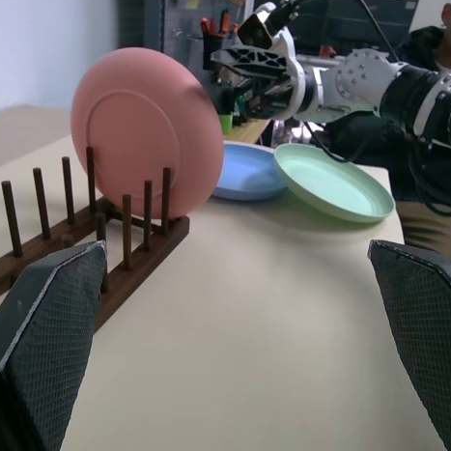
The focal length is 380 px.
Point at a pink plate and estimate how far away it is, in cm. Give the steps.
Pixel: (146, 115)
Edges: (99, 61), (196, 206)
Span in pixels = √((196 − 99)² + (206 − 61)²) = 174 px
Actual span ≈ 18.0 cm
Depth = focal length × actual span / span in pixels = 380 × 18.0 / 174 = 39.3 cm
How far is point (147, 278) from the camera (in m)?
0.384
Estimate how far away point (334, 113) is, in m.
0.461
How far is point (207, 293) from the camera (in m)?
0.371
